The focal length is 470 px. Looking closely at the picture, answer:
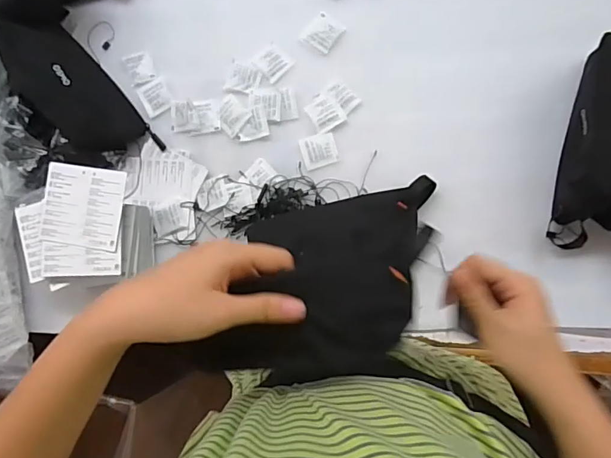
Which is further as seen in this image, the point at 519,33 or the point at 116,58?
the point at 116,58

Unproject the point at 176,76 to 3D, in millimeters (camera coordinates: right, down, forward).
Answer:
(-165, -196, 617)

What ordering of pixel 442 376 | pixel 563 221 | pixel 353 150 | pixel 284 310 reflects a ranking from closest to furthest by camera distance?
1. pixel 284 310
2. pixel 442 376
3. pixel 563 221
4. pixel 353 150

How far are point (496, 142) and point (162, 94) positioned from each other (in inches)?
16.35

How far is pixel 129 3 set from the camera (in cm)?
64.1

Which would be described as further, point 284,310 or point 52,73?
point 52,73

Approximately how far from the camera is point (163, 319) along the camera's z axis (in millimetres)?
296

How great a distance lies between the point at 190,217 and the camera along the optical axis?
58.8cm

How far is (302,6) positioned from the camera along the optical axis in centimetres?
59.8

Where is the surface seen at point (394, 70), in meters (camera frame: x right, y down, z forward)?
(0.106, -0.189, 0.568)

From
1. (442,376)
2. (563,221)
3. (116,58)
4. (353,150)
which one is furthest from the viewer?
(116,58)

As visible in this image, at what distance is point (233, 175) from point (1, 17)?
361 millimetres

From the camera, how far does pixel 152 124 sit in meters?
0.61

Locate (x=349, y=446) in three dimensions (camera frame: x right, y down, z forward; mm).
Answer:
(26, 131, 282)

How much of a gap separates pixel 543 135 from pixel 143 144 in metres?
0.48

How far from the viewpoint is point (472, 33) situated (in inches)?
21.98

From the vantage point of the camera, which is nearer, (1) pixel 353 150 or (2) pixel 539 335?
(2) pixel 539 335

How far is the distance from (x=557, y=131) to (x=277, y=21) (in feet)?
1.18

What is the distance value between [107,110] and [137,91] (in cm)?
4.6

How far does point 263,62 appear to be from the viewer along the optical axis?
0.59 meters

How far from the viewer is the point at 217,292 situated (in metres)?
0.31

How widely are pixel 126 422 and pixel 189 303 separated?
572 mm

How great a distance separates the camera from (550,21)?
21.38 inches
